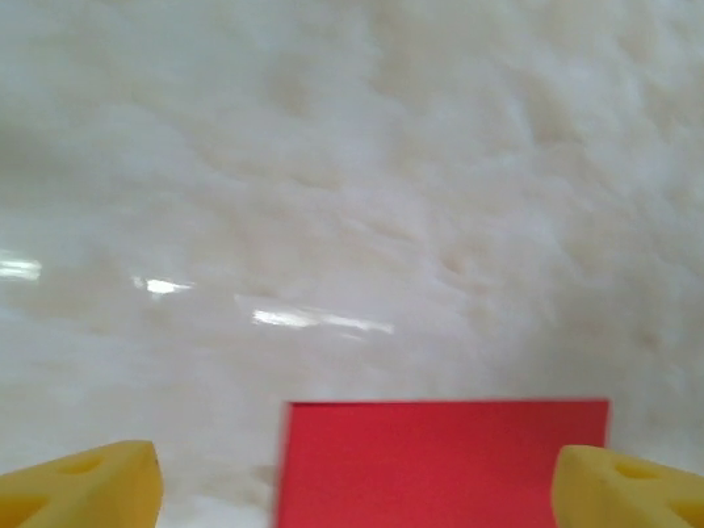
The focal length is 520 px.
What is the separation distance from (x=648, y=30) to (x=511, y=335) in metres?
0.183

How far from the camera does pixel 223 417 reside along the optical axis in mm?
186

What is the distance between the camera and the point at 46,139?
15.8 centimetres

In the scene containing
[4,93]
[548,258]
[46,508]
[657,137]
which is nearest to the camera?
[46,508]

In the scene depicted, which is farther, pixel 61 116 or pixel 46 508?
pixel 61 116

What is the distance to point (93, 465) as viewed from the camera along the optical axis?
80 mm

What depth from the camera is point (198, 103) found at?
0.581ft

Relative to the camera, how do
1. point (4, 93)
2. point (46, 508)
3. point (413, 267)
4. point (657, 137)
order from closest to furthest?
point (46, 508) < point (4, 93) < point (413, 267) < point (657, 137)

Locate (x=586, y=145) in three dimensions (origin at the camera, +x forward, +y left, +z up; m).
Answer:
(0.262, -0.119, 0.060)

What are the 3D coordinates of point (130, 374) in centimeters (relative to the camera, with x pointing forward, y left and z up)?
(17.2, 7.4, -3.7)

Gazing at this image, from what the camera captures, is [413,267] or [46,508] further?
[413,267]

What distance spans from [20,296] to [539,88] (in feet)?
0.753

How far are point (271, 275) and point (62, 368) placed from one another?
0.245ft

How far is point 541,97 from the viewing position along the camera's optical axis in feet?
0.809

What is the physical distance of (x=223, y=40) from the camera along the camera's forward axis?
0.180m

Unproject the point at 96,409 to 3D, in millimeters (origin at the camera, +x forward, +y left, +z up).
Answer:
(167, 84, -48)

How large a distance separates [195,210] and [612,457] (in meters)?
0.145

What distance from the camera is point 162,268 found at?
0.572ft

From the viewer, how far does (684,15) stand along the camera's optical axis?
29.2 centimetres

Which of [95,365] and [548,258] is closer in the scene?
[95,365]

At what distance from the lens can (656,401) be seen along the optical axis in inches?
11.87

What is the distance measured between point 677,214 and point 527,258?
0.398 ft

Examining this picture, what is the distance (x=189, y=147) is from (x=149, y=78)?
0.082ft
